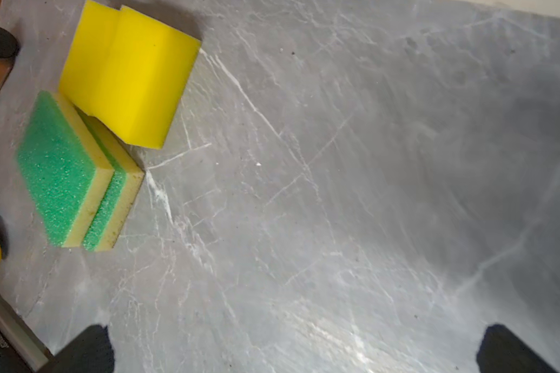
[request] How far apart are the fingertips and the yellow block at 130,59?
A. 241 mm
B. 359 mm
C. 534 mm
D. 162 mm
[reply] A. 241 mm
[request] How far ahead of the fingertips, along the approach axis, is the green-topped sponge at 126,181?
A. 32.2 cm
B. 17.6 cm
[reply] B. 17.6 cm
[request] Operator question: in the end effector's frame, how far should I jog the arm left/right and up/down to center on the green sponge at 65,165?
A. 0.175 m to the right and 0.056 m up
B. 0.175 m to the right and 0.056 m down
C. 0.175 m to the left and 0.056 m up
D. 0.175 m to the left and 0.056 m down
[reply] D. 0.175 m to the left and 0.056 m down
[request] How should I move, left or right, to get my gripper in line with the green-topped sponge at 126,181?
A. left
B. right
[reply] A. left
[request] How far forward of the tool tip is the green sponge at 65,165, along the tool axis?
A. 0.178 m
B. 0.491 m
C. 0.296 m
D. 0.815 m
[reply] A. 0.178 m
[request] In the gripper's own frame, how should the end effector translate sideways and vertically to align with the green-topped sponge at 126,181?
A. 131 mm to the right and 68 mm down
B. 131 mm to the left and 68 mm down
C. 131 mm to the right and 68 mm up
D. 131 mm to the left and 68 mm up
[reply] B. 131 mm to the left and 68 mm down
